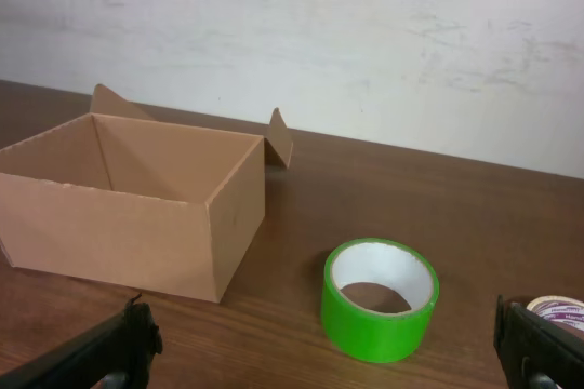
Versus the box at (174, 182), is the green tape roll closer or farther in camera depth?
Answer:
closer
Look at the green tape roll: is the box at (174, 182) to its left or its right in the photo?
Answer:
left
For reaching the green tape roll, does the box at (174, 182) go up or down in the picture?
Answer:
down
